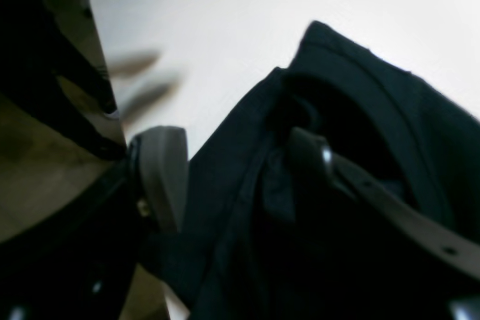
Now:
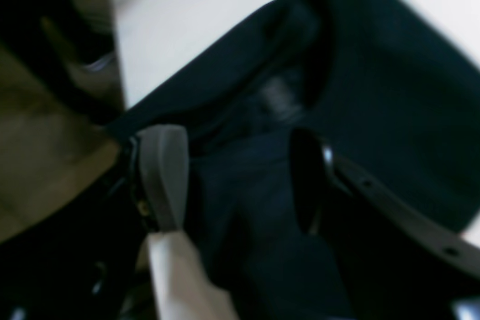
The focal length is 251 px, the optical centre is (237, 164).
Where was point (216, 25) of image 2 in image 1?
[213, 110]
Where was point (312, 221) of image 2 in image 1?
on the gripper
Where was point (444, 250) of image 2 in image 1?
on the gripper
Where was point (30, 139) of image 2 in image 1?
[69, 191]
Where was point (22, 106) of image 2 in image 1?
[59, 161]
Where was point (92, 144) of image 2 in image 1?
hidden
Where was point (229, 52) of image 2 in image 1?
[228, 139]
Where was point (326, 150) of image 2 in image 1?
on the gripper
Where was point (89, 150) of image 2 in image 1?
hidden
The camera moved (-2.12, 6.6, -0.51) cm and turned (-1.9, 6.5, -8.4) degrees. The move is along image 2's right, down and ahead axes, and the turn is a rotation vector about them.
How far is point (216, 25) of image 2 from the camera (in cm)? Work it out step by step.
Match in image 1: (213, 110)
Lens distortion: small
Without the rotation = (213, 110) rotated by (1.9, -6.5, 8.4) degrees = (193, 95)
Disparity in y = 95 - 25 = 70 px
Pixels from centre = 95 - 164 = -69 px
Depth = (focal length × move down - pixels from centre × move ahead) / disparity = (251 × 6.6 - (-69) × (-0.51)) / 70 = (1656.6 - 35.19) / 70 = 1621.41 / 70 = 23.2 cm
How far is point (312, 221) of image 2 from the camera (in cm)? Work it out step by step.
Match in image 1: it moves with the camera, so can't triangulate
Estimated depth ≈ 9.3 cm
